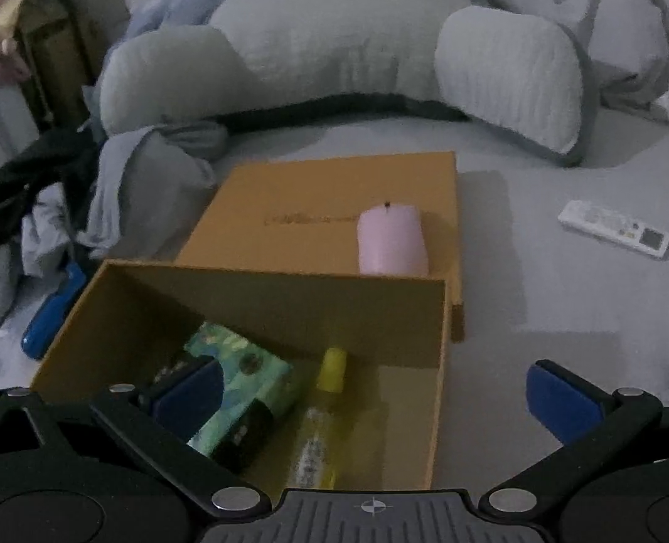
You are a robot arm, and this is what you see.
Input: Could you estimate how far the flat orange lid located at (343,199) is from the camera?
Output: About 49.8 centimeters.
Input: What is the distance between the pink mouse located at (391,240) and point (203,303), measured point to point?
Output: About 16.4 centimeters.
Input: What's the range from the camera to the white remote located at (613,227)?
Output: About 43.5 centimeters.
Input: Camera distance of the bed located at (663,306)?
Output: About 36.2 centimeters.
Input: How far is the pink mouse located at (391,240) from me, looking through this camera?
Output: About 39.0 centimeters.
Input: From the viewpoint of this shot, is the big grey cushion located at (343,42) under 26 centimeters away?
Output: Nope.
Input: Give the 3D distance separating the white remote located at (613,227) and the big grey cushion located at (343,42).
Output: About 44.6 centimeters.
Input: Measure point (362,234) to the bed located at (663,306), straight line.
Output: About 29.4 centimeters.
